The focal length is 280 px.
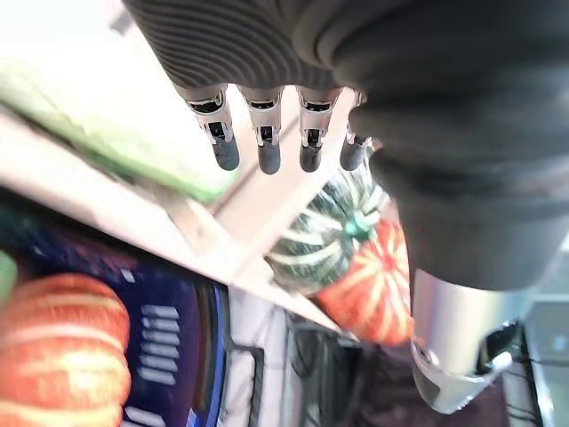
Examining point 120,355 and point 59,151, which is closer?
point 59,151

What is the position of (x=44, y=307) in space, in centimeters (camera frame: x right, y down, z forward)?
(-23.9, 7.5, 27.0)

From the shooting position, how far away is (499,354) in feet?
0.200

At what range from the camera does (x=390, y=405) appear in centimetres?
96.8

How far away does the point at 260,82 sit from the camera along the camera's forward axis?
8.5 centimetres

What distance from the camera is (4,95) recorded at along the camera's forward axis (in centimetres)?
14.0

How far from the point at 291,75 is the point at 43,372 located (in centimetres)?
31.4

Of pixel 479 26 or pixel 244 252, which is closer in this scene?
pixel 479 26

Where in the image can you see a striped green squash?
(324, 234)

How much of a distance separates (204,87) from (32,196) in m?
0.109

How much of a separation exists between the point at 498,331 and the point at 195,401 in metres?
0.365

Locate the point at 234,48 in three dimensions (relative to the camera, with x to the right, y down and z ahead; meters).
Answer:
(-0.014, -0.046, 0.071)

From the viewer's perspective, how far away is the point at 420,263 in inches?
2.44

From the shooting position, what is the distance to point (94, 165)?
0.180 metres

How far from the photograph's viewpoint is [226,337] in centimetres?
35.0

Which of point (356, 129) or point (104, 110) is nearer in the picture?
point (356, 129)

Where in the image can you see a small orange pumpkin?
[369,290]

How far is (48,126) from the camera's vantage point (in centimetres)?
15.9

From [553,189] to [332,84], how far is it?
6.2cm
